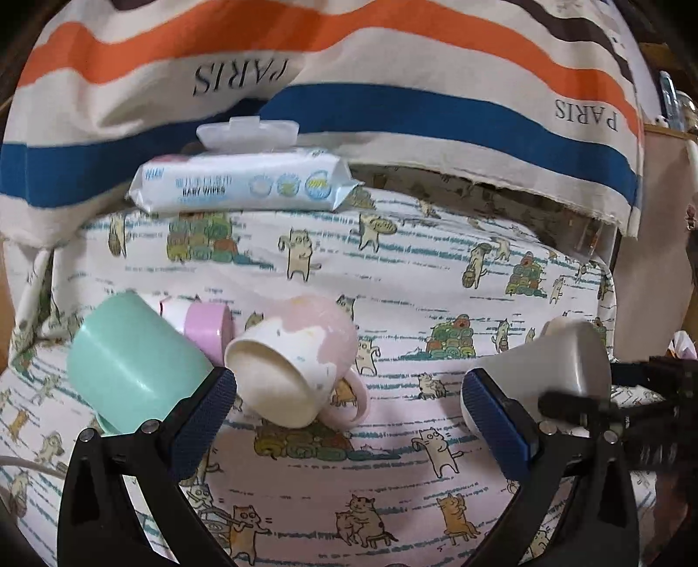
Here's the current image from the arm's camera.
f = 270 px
> Does this frame include the mint green cup? Write 1 for yes and 0 for no.
1
> Give a pixel on the lilac-capped tube, and its distance along the optical axis in mm.
column 205, row 327, 208 millimeters
